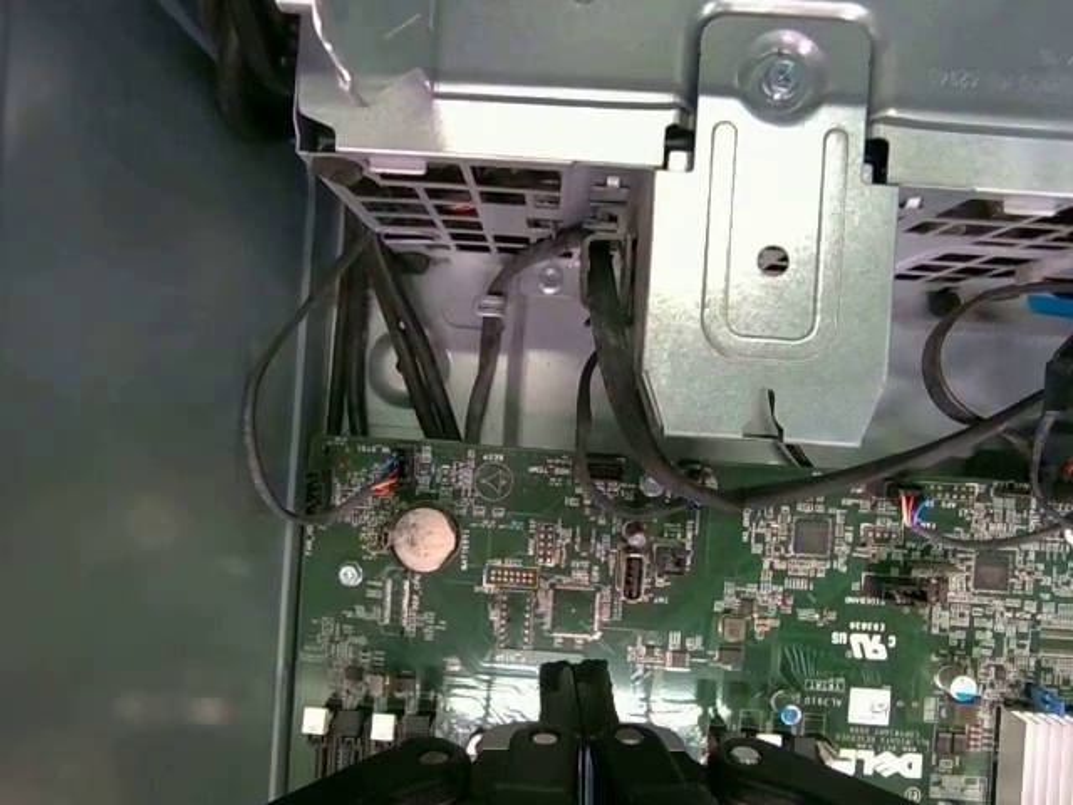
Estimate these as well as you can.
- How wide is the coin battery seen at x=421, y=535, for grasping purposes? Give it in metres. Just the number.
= 0.021
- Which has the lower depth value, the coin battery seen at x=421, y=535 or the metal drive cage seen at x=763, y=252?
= metal drive cage
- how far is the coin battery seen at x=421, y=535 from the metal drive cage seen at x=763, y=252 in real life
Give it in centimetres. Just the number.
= 13.2
